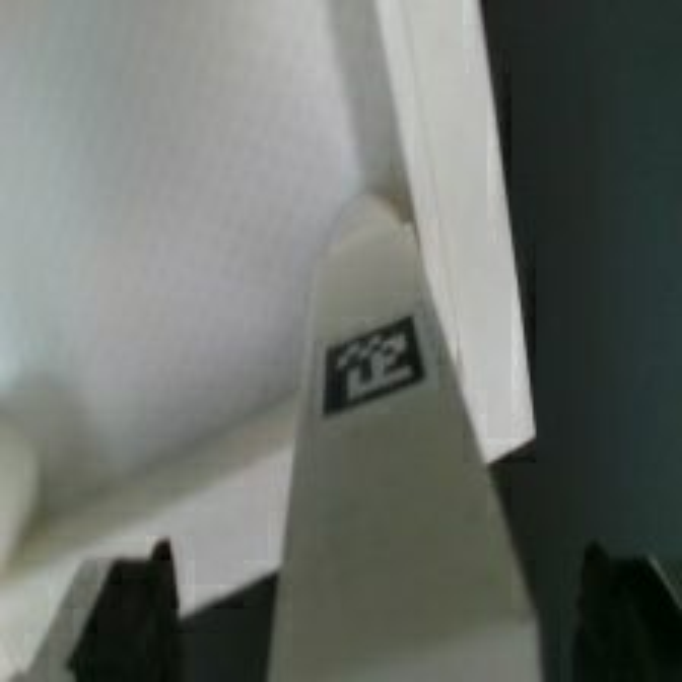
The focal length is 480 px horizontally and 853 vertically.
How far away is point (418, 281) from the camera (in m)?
0.12

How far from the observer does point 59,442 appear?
0.20m

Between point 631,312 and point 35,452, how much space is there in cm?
24.7

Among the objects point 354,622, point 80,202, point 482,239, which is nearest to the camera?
point 354,622

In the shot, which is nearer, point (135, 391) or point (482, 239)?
point (482, 239)

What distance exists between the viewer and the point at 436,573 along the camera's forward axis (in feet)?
0.20

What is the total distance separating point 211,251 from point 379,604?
141mm

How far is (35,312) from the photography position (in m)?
0.19

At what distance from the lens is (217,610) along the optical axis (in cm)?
22.4

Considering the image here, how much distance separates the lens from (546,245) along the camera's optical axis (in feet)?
0.61

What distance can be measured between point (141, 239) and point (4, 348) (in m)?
0.06

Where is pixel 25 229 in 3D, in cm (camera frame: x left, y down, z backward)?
(12.2, -2.3, -18.4)

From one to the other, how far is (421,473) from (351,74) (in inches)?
4.60

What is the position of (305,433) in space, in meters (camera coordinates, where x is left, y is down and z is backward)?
(0.008, 0.011, -0.093)

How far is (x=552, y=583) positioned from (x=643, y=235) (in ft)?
0.31

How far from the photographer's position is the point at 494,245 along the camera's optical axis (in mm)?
158

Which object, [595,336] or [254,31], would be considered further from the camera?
[595,336]

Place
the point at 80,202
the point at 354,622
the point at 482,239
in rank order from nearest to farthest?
the point at 354,622 < the point at 482,239 < the point at 80,202

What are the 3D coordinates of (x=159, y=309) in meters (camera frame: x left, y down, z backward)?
(0.073, -0.006, -0.190)

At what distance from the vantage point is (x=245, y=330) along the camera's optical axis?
19.2 cm

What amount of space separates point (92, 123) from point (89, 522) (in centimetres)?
9.1

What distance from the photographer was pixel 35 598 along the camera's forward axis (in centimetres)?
19.0
